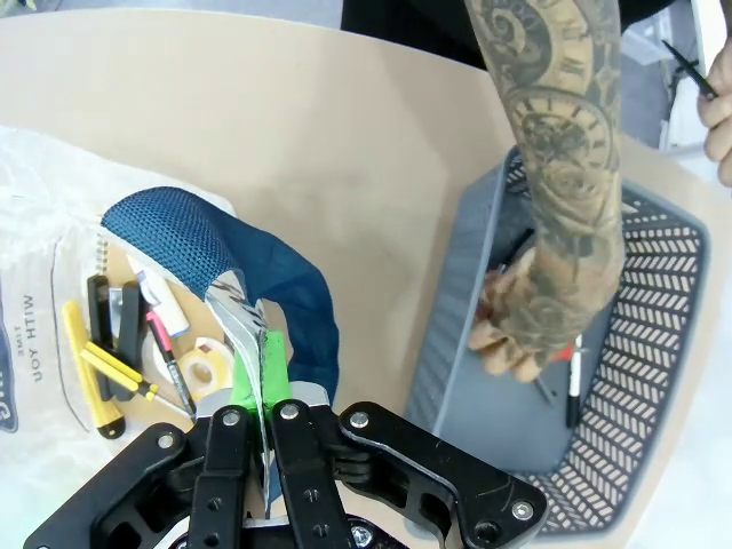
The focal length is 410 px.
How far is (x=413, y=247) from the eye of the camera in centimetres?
35.7

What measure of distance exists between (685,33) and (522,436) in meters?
1.854

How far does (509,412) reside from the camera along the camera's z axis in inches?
14.51

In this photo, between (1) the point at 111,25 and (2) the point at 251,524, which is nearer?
(2) the point at 251,524

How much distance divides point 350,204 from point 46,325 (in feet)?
0.917

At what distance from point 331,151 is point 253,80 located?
96mm

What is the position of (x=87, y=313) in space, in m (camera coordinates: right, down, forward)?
(-0.218, 0.024, 0.274)

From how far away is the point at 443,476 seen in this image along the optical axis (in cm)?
8.4

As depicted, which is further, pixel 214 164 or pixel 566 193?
pixel 214 164

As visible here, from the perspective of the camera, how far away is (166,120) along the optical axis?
12.24 inches

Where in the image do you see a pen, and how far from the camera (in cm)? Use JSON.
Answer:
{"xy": [572, 371], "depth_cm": 36.2}

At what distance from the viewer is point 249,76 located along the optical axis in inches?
12.82

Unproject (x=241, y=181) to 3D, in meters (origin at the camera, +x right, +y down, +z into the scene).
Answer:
(-0.105, -0.086, 0.334)

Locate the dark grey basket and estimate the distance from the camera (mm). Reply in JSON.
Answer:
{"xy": [641, 264], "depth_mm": 333}

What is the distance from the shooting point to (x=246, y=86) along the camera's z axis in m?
0.326

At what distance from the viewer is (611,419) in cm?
32.4

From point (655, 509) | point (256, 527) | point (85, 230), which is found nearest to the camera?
point (256, 527)

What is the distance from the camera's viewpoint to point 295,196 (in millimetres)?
343

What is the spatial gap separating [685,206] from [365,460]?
0.460 m
